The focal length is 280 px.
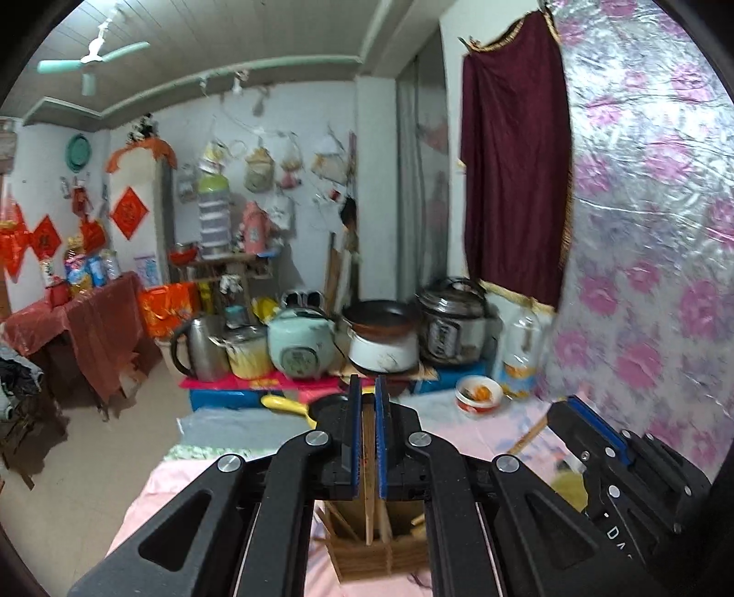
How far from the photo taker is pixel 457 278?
0.931 metres

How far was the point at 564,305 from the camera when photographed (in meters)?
0.583

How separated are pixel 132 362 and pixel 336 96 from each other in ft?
8.374

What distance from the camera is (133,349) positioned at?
144.7 cm

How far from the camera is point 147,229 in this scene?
1.616 metres

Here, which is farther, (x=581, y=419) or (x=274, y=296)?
(x=274, y=296)

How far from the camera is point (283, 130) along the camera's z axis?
1.871m

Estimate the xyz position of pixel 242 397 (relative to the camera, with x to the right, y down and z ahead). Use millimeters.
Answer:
(-394, 266, 796)

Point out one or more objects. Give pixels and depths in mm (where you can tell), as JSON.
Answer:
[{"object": "chopstick", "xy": [368, 487]}, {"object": "holder", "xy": [374, 547], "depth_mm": 238}]

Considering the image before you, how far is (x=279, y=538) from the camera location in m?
0.043

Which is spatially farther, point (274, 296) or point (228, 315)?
point (274, 296)

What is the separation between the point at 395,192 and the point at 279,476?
2.231 metres

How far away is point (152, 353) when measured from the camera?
1.688m

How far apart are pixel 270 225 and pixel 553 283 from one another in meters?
1.981

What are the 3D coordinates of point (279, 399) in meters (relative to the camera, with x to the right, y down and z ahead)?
(-0.237, 0.230, 0.700)

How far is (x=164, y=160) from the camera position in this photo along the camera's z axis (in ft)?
5.209

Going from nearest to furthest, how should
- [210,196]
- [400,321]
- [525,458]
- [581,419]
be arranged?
[581,419]
[525,458]
[400,321]
[210,196]

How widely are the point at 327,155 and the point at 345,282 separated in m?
1.069
